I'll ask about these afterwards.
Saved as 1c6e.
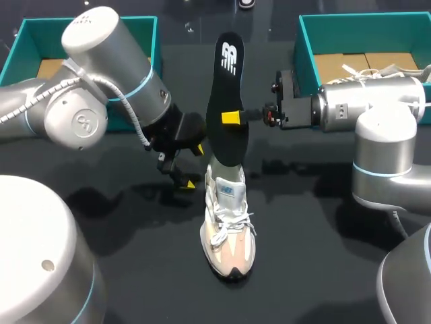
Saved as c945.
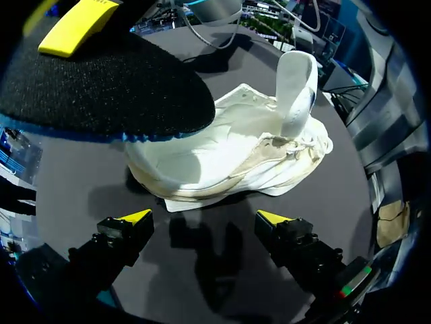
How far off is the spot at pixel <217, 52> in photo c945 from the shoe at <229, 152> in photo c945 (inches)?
It comes to 14.4 inches.
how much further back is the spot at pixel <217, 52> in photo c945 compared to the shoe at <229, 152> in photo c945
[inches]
The spot at pixel <217, 52> in photo c945 is 6.1 inches farther back.
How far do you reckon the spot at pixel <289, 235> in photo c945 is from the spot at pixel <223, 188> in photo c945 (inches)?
Straight line: 2.7 inches.
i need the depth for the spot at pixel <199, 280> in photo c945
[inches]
Roughly 5.8 inches from the viewpoint.
